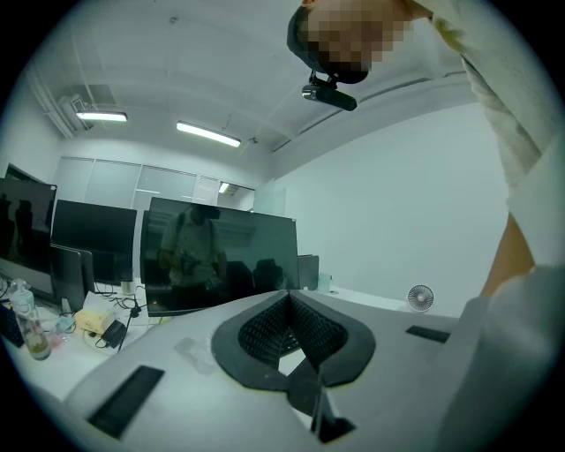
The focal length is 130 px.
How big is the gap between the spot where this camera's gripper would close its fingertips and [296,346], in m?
0.382

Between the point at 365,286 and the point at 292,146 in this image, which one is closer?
the point at 365,286

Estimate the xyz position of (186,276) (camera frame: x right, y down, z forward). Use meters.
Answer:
(-0.294, 0.153, 0.331)

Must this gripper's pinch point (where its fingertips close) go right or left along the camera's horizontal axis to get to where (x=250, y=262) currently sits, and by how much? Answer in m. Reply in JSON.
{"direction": "left", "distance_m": 0.138}

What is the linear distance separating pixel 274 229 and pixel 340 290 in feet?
2.199

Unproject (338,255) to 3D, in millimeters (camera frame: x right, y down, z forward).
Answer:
(674, 380, 1598)

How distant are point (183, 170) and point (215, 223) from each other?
8.767 ft

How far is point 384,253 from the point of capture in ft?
3.872

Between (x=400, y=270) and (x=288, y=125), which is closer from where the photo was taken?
(x=400, y=270)

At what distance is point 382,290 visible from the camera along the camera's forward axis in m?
1.125

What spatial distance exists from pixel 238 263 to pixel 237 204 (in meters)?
2.995

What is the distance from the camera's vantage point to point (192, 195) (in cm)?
226.8

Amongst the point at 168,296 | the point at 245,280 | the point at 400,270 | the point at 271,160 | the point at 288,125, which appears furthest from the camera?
the point at 271,160

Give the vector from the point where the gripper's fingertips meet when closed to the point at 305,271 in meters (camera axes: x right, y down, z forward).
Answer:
(0.113, 0.228, 0.677)

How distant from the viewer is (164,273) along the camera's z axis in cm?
29.1

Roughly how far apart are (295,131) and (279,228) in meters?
3.053

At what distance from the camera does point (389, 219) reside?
3.865 feet

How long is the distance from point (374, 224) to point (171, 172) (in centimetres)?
338.1

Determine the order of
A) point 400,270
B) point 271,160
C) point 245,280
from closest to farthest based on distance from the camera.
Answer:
point 245,280
point 400,270
point 271,160

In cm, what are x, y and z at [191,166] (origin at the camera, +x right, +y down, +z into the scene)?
(-188.6, -118.9, 222.2)

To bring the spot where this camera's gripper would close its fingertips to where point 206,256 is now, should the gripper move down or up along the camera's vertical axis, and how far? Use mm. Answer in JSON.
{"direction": "down", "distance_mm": 45}

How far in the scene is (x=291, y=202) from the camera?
2458 millimetres

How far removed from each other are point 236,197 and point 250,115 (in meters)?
1.854

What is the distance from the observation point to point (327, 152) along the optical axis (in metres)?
1.943

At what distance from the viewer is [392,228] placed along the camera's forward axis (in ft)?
3.772

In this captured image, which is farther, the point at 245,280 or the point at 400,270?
the point at 400,270

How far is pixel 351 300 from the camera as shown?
0.674 meters
